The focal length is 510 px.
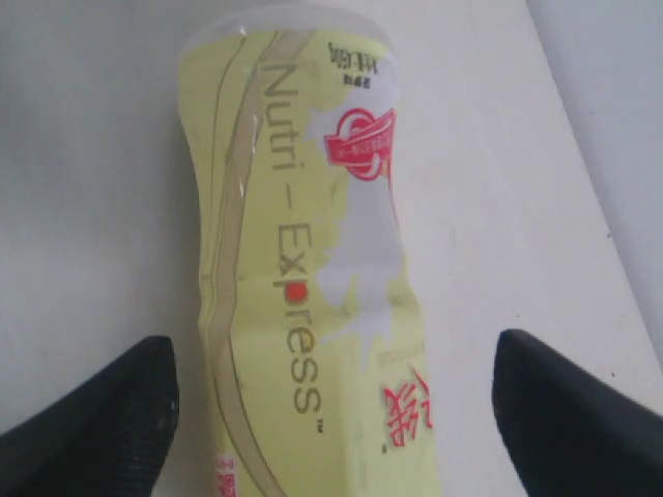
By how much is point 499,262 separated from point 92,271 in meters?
0.160

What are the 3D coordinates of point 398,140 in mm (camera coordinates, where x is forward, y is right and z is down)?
(209, 28, -36)

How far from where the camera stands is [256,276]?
0.123 meters

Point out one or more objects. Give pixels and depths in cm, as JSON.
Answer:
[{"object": "yellow bottle", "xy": [301, 260], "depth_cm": 12.3}]

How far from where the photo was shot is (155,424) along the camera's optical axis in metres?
0.107

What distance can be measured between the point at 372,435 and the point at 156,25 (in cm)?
14.6

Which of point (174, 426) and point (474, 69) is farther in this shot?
point (474, 69)

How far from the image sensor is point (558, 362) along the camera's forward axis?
3.92 inches

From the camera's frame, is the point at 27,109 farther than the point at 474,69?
No

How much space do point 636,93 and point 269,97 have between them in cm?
17.7

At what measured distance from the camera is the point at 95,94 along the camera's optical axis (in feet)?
0.536

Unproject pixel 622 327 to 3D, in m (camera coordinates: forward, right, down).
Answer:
(0.249, 0.141, 0.048)

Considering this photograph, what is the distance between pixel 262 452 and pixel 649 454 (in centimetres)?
8.0

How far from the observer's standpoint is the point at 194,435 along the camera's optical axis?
163 mm

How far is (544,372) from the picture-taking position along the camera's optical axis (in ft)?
0.314

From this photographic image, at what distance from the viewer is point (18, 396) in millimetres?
145

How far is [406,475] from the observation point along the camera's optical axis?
0.125m

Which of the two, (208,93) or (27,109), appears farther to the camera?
(27,109)
